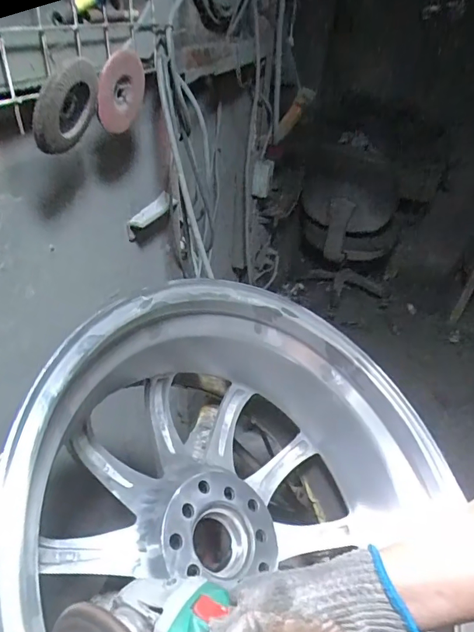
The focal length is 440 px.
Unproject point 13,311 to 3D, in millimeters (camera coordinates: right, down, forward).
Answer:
(-276, -5, 544)

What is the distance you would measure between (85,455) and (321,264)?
185.0cm

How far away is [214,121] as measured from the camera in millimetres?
1036

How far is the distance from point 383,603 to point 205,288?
1.064ft

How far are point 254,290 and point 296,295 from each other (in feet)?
4.965

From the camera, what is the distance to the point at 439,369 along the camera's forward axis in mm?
1827

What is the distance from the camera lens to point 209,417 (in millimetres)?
660

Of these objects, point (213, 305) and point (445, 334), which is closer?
point (213, 305)

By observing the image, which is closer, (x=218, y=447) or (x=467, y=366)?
(x=218, y=447)

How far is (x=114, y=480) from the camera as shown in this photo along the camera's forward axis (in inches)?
19.15

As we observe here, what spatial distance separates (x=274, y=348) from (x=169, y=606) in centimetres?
30.2

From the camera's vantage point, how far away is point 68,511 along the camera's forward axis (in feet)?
2.741

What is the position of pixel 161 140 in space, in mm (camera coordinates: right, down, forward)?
(-125, -292, 735)

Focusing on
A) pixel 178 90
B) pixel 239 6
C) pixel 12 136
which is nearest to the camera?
pixel 12 136

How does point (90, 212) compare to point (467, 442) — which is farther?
point (467, 442)

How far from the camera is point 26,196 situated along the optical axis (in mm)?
513

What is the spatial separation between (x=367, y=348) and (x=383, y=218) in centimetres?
54.7

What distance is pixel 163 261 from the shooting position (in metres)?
0.829

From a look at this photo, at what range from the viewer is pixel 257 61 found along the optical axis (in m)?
0.978

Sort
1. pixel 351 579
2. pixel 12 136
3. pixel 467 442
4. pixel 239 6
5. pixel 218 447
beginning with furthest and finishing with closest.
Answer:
pixel 467 442, pixel 239 6, pixel 218 447, pixel 12 136, pixel 351 579

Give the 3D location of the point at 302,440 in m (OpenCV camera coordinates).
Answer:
(0.092, 0.174, 0.619)

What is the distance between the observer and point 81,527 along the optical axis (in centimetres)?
84.1

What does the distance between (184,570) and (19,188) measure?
0.446 metres
